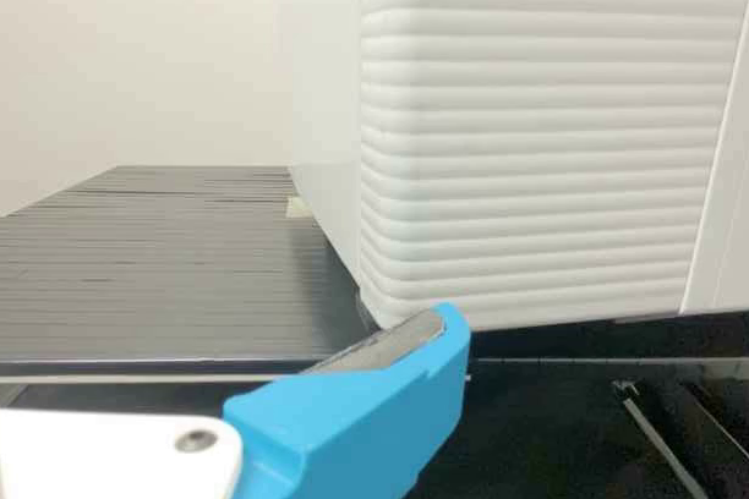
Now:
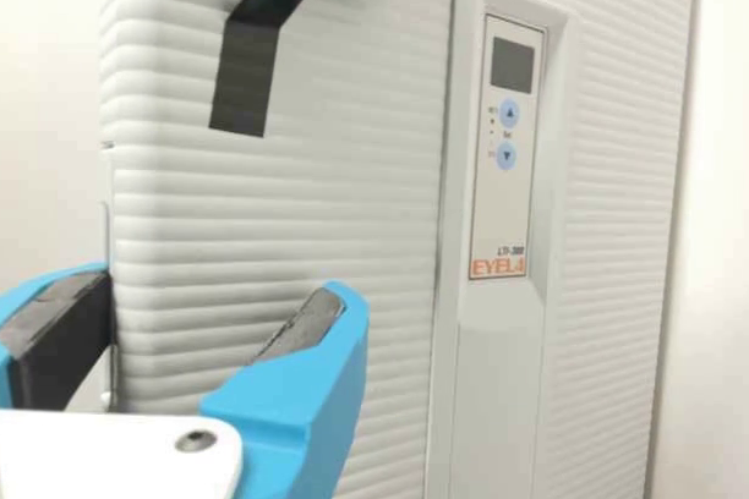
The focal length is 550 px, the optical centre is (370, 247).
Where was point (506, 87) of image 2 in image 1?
out of view
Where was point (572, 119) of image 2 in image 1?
out of view
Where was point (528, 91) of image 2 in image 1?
out of view
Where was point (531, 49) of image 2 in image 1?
out of view
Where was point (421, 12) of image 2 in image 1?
out of view
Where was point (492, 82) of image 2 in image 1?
out of view
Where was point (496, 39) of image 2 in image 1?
out of view
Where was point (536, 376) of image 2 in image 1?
out of view
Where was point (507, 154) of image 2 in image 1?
out of view
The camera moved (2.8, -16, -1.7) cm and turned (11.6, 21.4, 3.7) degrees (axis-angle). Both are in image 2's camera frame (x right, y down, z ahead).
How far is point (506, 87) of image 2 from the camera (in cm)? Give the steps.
Match in image 1: out of view, so can't triangulate
Estimated depth ≈ 15.0 cm
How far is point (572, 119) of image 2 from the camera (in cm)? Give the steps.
Match in image 1: out of view, so can't triangulate
Estimated depth ≈ 16.6 cm
